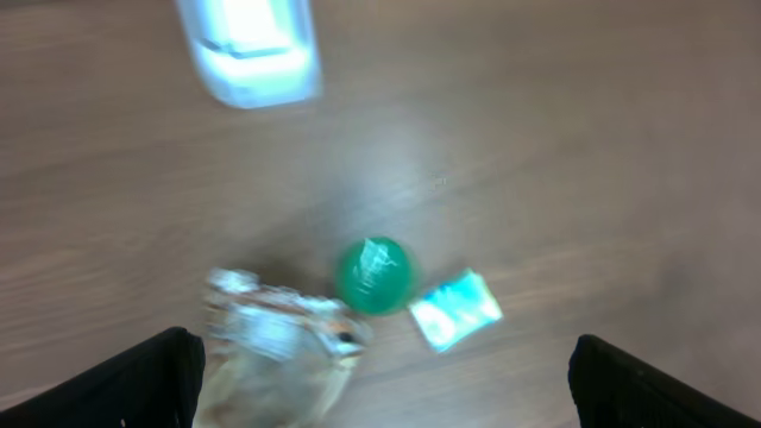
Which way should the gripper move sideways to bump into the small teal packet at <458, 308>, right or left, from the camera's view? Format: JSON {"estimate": "right"}
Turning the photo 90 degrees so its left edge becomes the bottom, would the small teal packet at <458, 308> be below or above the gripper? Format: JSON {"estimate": "above"}
